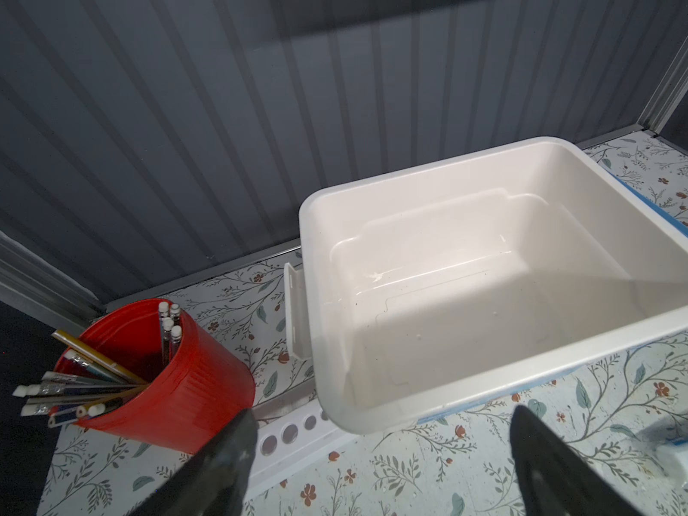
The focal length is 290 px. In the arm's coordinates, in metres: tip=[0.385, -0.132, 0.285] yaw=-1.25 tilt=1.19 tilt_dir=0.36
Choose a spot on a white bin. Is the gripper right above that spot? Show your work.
White bin: at (491, 267)
Spot straight below the gripper: (406, 496)
Error right in the picture ≈ 0.151 m
Error up in the picture ≈ 0.261 m
Picture right, in the arm's axes = (cos(yaw), sin(yaw)) = (cos(-1.25), sin(-1.25)) = (0.315, -0.949)
Picture up, in the arm's axes = (-sin(yaw), cos(yaw)) = (0.949, 0.315)
Move = error right · picture right + error up · picture up = 0.151 · (0.315, -0.949) + 0.261 · (0.949, 0.315) = (0.295, -0.061) m
Goal = tip + move = (0.385, -0.132) + (0.295, -0.061) = (0.680, -0.193) m
Distance to move = √(0.295² + (-0.061)²) = 0.301 m
Lined up (within 0.02 m)? 0.301 ≥ 0.02, so no
